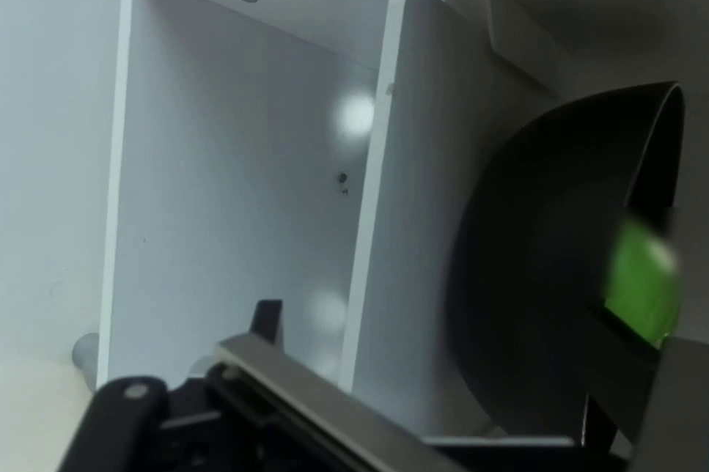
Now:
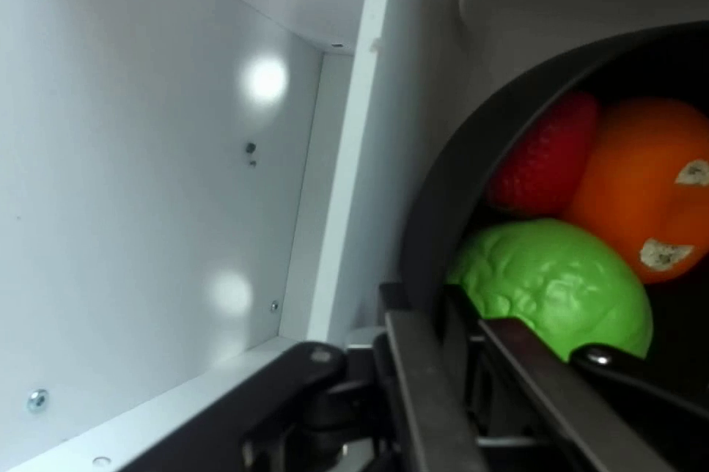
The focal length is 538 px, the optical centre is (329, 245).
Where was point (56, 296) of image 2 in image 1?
[172, 305]
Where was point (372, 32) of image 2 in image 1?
[388, 79]
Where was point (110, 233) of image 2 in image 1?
[216, 254]
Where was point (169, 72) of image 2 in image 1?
[264, 118]
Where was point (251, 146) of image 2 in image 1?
[343, 176]
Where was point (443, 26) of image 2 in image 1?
[476, 63]
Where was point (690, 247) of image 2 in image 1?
moved
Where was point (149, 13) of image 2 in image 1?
[246, 72]
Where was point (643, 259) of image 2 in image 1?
moved
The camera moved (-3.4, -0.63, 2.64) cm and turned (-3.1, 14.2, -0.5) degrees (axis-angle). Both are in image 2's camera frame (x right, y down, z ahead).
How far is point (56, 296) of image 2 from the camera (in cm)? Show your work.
Match in image 1: (172, 305)
Lens distortion: small
Corrected for the turn = (172, 305) rotated by (3.1, -14.2, 0.5) degrees = (13, 279)
Parallax in x = 13 - 56 = -43 px
Pixels from centre = 13 - 329 = -316 px
Depth = (focal length × move right - pixels from centre × move ahead) / parallax = (538 × (-3.4) - (-316) × 2.64) / (-43) = (-1829.2 - (-834.24)) / (-43) = -994.96 / (-43) = 23.1 cm
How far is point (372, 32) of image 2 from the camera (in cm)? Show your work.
Match in image 1: (388, 79)
Lens distortion: small
Corrected for the turn = (388, 79) rotated by (3.1, -14.2, 0.5) degrees = (255, 46)
Parallax in x = 255 - 372 = -117 px
Pixels from centre = 255 - 329 = -74 px
Depth = (focal length × move right - pixels from centre × move ahead) / parallax = (538 × (-3.4) - (-74) × 2.64) / (-117) = (-1829.2 - (-195.36)) / (-117) = -1633.84 / (-117) = 14.0 cm
